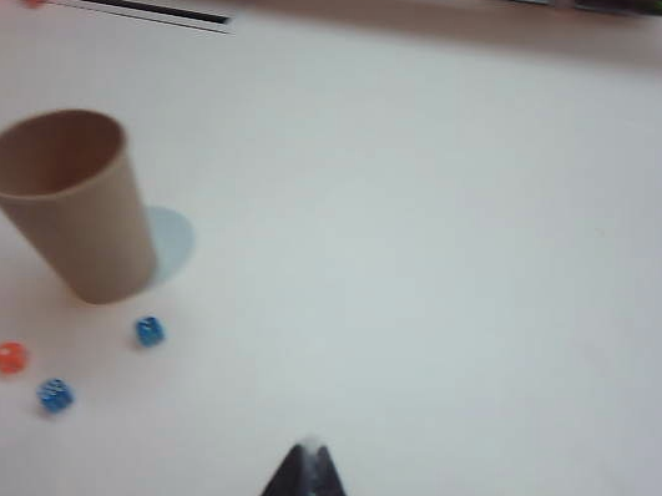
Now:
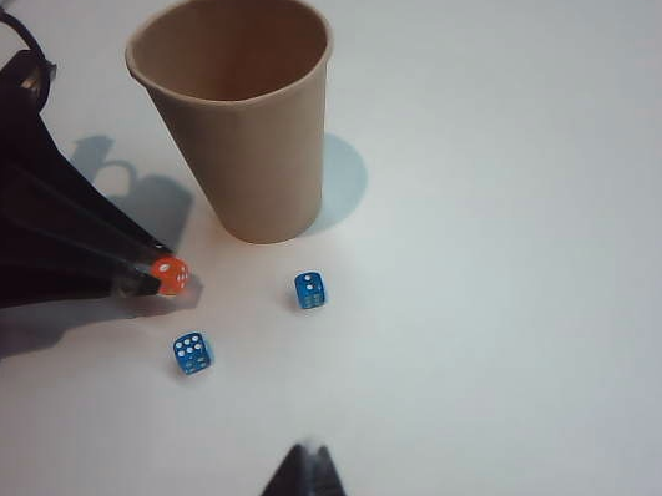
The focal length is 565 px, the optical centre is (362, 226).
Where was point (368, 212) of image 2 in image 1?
[196, 263]
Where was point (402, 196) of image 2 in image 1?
[223, 246]
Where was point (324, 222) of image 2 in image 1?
[162, 276]
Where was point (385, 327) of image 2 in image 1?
[212, 345]
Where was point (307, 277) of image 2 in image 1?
[144, 319]
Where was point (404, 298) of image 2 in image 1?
[227, 321]
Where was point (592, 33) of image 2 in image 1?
[366, 101]
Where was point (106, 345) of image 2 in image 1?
out of view
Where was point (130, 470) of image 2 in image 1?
[11, 492]
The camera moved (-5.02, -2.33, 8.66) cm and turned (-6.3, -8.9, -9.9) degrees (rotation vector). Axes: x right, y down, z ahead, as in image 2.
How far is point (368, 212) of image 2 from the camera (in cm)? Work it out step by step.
In image 1: (196, 263)
Lens distortion: small
Corrected for the turn = (196, 263) rotated by (6.3, 8.9, 9.9) degrees = (289, 180)
Disparity in x = 289 - 368 = -79 px
Pixels from centre = 289 - 362 = -73 px
Depth = (focal length · move right - pixels from centre · move ahead) / disparity = (565 · (-5.02) - (-73) · 8.66) / (-79) = (-2836.3 - (-632.18)) / (-79) = -2204.12 / (-79) = 27.9 cm
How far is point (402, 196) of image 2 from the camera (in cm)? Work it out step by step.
In image 1: (223, 246)
Lens distortion: small
Corrected for the turn = (223, 246) rotated by (6.3, 8.9, 9.9) degrees = (317, 168)
Disparity in x = 317 - 402 = -85 px
Pixels from centre = 317 - 362 = -45 px
Depth = (focal length · move right - pixels from centre · move ahead) / disparity = (565 · (-5.02) - (-45) · 8.66) / (-85) = (-2836.3 - (-389.7)) / (-85) = -2446.6 / (-85) = 28.8 cm
